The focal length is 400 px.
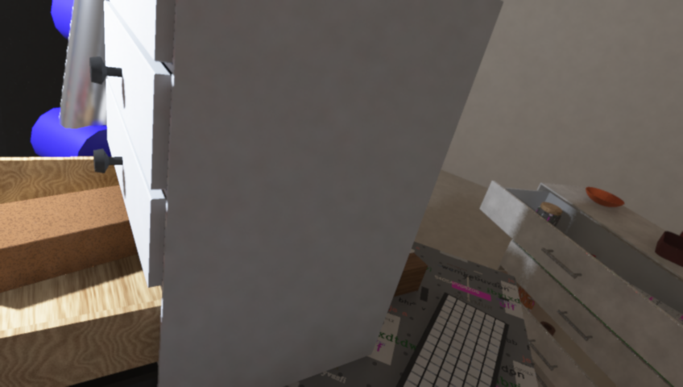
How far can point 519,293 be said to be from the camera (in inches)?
67.61

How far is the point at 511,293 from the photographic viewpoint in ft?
2.869

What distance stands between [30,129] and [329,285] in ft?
6.000

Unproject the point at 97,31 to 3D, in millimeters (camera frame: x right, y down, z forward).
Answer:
(-386, -257, 636)

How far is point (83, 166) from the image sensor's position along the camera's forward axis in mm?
597

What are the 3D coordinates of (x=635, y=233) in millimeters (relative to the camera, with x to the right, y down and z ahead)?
(957, 130, 1312)

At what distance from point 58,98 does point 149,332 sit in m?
1.846

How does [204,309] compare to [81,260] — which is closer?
[204,309]

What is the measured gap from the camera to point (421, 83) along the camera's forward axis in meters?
0.407

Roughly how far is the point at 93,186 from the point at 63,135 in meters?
0.133

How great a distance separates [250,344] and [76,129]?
0.488m

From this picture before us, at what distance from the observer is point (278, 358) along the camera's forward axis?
51.0 cm

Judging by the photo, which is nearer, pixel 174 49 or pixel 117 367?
pixel 174 49

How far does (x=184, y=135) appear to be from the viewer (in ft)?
1.005

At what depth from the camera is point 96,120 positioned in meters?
0.685

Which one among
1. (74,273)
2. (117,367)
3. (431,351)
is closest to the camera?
(117,367)

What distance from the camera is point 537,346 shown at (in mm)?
1425
